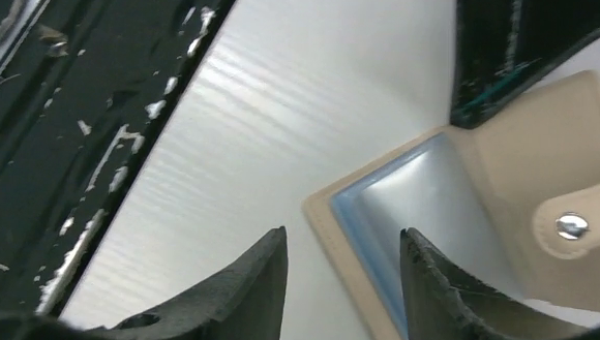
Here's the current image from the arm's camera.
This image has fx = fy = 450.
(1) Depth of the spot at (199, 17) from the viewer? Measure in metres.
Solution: Roughly 0.212 m from the viewpoint.
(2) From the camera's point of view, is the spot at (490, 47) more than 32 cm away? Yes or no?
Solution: No
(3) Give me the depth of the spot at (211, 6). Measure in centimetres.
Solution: Looks like 21.3 cm.
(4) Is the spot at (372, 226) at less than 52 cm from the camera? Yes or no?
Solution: Yes
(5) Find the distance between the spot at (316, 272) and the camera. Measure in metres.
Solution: The depth is 0.208 m.
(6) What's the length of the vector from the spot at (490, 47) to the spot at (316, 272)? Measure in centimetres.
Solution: Best guess: 12.5 cm.
